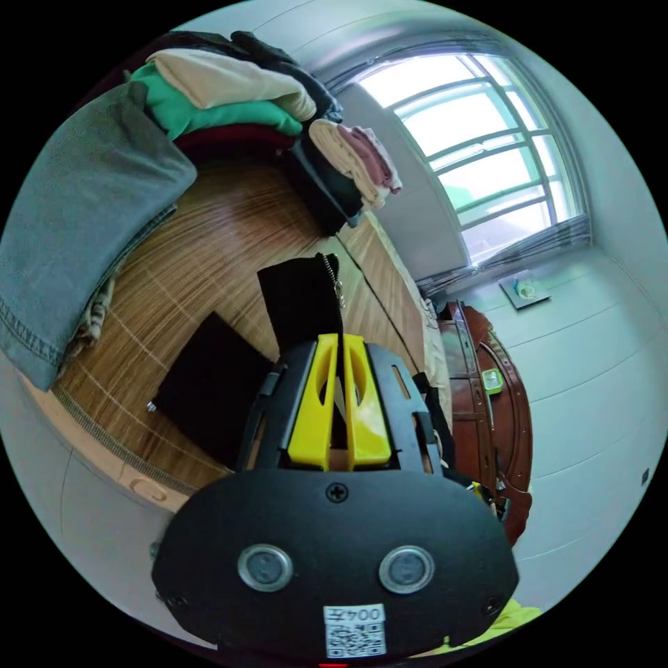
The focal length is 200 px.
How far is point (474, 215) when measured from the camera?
1.777 meters

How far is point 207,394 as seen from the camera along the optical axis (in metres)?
0.224

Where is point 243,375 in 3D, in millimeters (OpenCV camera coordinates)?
(-145, 53, 276)

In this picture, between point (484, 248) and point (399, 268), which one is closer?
point (399, 268)

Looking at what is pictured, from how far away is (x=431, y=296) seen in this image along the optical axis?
2479mm

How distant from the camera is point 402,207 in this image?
1859 mm

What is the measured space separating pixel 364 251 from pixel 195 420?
3.073ft

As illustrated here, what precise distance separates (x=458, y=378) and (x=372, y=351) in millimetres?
1668

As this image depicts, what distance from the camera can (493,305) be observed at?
190.9cm

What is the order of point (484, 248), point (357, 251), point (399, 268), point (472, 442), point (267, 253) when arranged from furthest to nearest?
point (484, 248), point (399, 268), point (472, 442), point (357, 251), point (267, 253)

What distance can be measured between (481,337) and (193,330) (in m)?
2.229

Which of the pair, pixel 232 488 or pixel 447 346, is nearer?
pixel 232 488

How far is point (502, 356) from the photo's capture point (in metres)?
1.442

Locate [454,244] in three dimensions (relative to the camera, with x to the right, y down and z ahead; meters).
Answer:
(1.465, -1.205, 2.040)

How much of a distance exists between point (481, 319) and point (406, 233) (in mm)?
1332

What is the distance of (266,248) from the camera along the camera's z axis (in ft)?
1.274

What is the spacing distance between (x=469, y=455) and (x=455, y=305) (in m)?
1.682

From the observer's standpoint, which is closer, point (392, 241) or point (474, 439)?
point (474, 439)

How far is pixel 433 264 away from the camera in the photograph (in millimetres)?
2291

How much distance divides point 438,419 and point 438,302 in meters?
1.928

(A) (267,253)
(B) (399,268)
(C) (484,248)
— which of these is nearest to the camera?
(A) (267,253)

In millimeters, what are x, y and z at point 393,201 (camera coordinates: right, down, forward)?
(620, -1562, 1831)

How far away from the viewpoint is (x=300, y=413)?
7.3 centimetres
